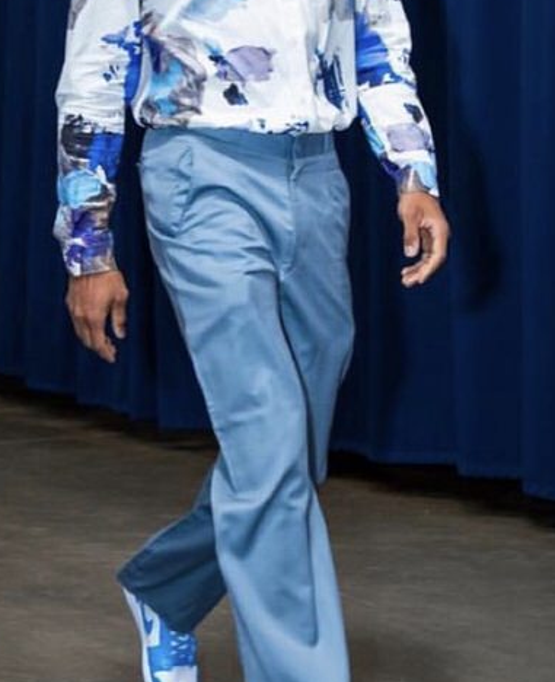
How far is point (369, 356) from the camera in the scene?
13.5ft

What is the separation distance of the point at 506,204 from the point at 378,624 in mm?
1132

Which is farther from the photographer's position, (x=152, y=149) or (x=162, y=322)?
(x=162, y=322)

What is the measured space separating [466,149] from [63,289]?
1.89m

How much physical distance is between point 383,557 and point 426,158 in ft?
4.41

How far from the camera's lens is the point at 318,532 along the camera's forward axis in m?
2.04

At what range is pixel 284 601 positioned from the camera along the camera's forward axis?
2.00m

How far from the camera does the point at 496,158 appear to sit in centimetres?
379

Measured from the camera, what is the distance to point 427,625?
9.68 ft

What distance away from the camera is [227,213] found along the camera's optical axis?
210 cm

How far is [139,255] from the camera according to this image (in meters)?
4.89

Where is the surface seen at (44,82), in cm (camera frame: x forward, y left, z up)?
(542, 69, 76)

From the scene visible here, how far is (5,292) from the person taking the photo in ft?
18.9

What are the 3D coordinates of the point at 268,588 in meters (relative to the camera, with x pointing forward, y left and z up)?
(1.99, 0.01, -0.26)

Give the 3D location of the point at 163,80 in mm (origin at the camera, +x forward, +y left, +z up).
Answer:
(2174, 134, 306)

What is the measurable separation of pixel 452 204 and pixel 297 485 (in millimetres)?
1938

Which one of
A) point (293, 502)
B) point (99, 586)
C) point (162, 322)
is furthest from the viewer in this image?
point (162, 322)

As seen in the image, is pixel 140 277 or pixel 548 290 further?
pixel 140 277

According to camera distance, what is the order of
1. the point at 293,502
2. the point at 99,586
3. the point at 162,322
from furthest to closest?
the point at 162,322, the point at 99,586, the point at 293,502

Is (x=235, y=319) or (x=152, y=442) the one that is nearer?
(x=235, y=319)

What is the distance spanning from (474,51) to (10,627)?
1566mm

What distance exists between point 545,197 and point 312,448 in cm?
158

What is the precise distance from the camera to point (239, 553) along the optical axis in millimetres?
2003
